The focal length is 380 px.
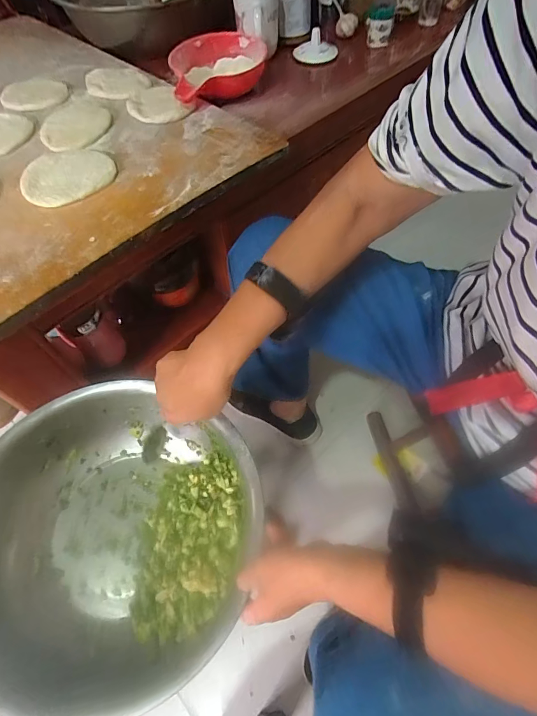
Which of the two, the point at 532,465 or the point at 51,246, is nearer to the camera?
the point at 532,465

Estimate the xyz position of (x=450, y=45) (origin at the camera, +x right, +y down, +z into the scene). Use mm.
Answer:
(118, -203, 242)

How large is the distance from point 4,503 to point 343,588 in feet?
1.344

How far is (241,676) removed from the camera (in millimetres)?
642

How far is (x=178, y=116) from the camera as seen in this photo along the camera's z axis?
0.586m

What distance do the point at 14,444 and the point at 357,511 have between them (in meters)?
0.613

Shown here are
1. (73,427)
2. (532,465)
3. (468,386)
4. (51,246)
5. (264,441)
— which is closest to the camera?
(532,465)

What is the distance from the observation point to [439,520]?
373 mm

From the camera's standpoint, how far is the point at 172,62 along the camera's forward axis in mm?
648

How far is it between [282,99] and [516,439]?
0.656 m

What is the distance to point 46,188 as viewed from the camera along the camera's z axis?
0.498 meters

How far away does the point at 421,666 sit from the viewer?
276mm

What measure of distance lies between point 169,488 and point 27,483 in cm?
17.5

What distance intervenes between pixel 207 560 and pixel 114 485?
0.173 m

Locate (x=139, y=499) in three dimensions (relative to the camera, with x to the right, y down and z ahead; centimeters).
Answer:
(-17.5, 19.3, 52.4)

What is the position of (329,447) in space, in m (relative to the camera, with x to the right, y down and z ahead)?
(0.136, 0.201, 0.855)

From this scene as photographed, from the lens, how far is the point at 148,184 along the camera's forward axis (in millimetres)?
507

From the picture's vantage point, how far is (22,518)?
47.9 centimetres

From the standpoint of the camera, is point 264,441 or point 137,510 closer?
point 137,510

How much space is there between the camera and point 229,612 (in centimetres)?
39.2

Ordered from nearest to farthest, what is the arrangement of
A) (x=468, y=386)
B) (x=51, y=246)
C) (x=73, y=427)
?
(x=468, y=386), (x=51, y=246), (x=73, y=427)

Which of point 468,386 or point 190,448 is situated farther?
point 190,448

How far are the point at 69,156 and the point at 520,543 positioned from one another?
27.64 inches
